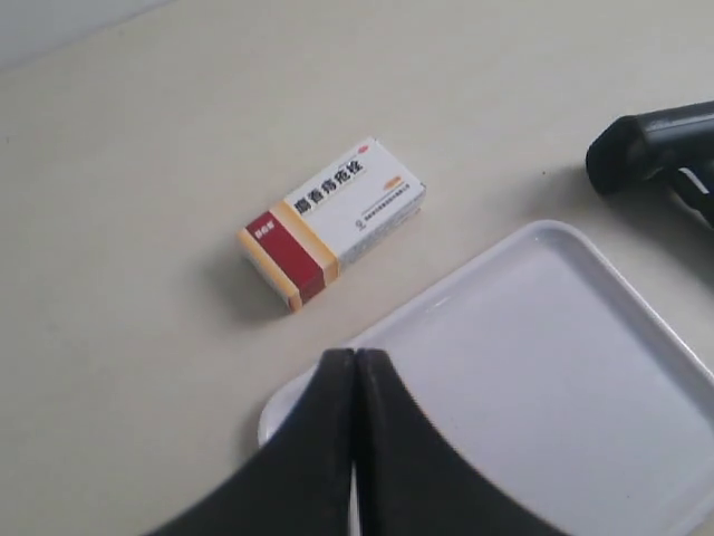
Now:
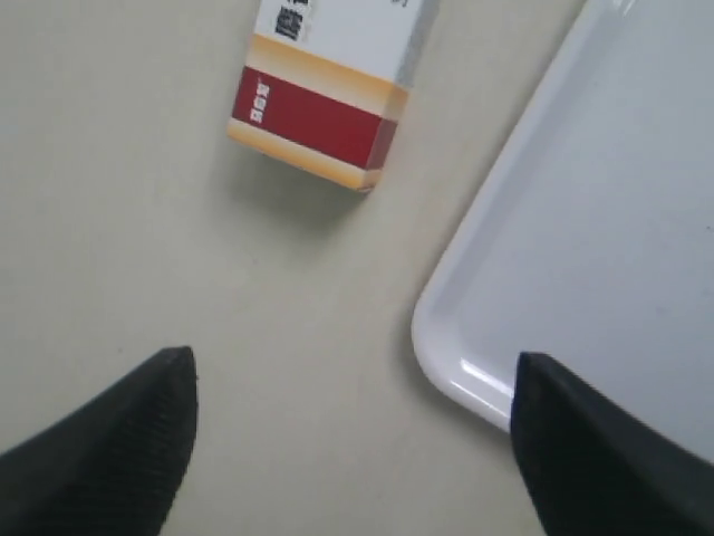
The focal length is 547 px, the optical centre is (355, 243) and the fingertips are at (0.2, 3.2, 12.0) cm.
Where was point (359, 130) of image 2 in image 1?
[307, 269]
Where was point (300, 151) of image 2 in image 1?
[270, 261]
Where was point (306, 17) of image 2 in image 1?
[312, 208]
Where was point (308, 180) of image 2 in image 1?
[256, 290]
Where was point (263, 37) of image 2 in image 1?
[286, 204]
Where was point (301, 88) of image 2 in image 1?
[290, 234]
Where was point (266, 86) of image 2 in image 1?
[272, 224]
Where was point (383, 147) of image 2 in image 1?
[313, 289]
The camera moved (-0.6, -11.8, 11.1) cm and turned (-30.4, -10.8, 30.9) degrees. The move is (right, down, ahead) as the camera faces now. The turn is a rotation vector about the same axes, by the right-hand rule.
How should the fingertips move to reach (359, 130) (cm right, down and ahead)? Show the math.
In image 1: (307, 269)
Lens distortion: small
Without the rotation = (307, 269) rotated by (30.4, 10.8, -30.9) degrees = (346, -34)
Disparity in y = -34 - 130 = -164 px
Pixels from centre = -34 - 243 = -277 px
Depth = (focal length * move down - pixels from centre * move ahead) / disparity = (547 * (-11.8) - (-277) * 11.1) / (-164) = (-6454.6 - (-3074.7)) / (-164) = -3379.9 / (-164) = 20.6 cm
Right of the camera = (x - centre x) * depth / focal length = (359 - 355) * 20.6 / 547 = 0.2 cm
Down from the camera = (y - centre y) * depth / focal length = (130 - 243) * 20.6 / 547 = -4.3 cm
Offset = (right, down, depth) - fingertips = (0.2, -4.3, 20.6) - (0.2, 3.2, 12.0) = (0.0, -7.5, 8.6) cm
Would closing now pinch that exact spot? no
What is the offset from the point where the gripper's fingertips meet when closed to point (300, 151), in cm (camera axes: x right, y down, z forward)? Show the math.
In image 1: (270, 261)
Lens distortion: small
Without the rotation = (270, 261) rotated by (30.4, 10.8, -30.9) degrees = (307, -18)
Disparity in y = -18 - 151 = -169 px
Pixels from centre = -18 - 243 = -261 px
Depth = (focal length * move down - pixels from centre * move ahead) / disparity = (547 * (-11.8) - (-261) * 11.1) / (-169) = (-6454.6 - (-2897.1)) / (-169) = -3557.5 / (-169) = 21.1 cm
Right of the camera = (x - centre x) * depth / focal length = (300 - 355) * 21.1 / 547 = -2.1 cm
Down from the camera = (y - centre y) * depth / focal length = (151 - 243) * 21.1 / 547 = -3.5 cm
Offset = (right, down, depth) - fingertips = (-2.1, -3.5, 21.1) - (0.2, 3.2, 12.0) = (-2.3, -6.7, 9.1) cm
Would closing now pinch that exact spot? no
